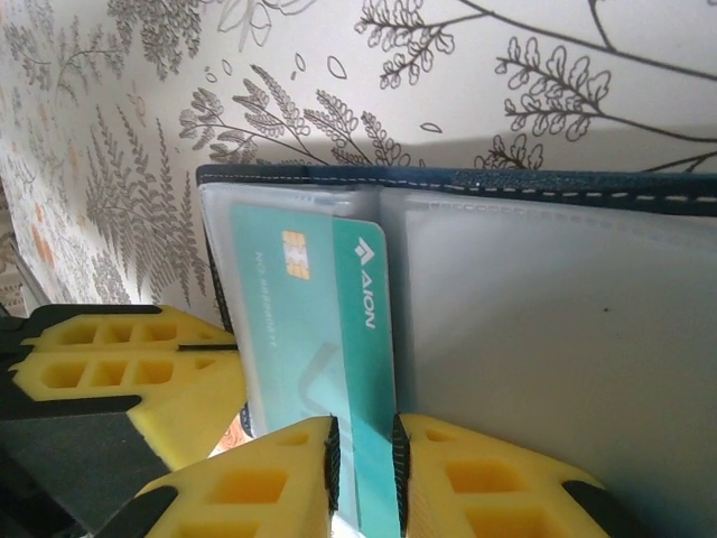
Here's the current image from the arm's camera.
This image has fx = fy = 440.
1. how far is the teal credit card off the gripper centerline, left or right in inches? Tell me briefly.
Should be 0.5in left.
